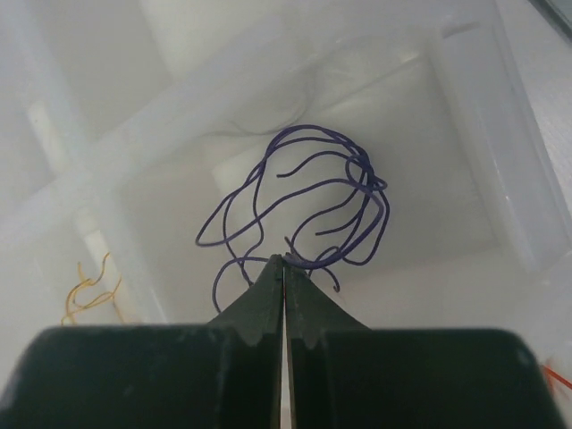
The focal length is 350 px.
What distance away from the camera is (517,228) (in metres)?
0.129

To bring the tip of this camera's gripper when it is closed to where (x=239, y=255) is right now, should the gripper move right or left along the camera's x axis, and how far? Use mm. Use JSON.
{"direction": "left", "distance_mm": 29}

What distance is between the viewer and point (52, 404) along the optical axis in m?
0.029

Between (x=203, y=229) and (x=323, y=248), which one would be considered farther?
(x=203, y=229)

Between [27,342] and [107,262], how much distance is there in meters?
0.242

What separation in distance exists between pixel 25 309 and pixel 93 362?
487mm

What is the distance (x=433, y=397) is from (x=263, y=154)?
0.184 m

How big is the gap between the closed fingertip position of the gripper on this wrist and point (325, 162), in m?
0.067

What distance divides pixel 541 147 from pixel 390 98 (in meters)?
0.068

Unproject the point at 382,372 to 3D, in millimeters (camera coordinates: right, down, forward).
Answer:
(8, 14, 31)

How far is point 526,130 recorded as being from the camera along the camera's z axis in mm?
129

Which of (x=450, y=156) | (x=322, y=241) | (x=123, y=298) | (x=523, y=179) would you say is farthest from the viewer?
(x=123, y=298)

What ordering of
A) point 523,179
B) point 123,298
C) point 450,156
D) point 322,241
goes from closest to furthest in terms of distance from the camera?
point 523,179
point 450,156
point 322,241
point 123,298

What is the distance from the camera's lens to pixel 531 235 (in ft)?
0.421

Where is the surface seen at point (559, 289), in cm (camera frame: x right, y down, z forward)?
(10.4, 2.7, 13.3)

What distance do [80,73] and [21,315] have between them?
34.6 cm

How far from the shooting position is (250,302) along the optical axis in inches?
3.63

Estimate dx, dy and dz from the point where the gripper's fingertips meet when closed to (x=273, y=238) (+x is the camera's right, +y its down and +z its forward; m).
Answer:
(-0.007, -0.006, 0.066)

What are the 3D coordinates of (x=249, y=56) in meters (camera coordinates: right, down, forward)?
(-0.021, -0.091, 0.194)

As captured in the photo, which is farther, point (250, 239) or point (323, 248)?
point (250, 239)

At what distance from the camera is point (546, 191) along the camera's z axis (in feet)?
0.417

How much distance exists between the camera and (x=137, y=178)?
0.173 meters

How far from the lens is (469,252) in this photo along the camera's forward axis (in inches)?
6.57

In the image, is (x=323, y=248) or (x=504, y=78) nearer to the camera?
(x=504, y=78)

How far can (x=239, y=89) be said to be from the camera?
0.172 metres

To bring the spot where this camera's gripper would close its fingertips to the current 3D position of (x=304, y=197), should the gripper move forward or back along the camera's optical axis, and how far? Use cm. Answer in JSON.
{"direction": "forward", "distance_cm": 5.1}

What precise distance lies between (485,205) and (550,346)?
6.2 cm
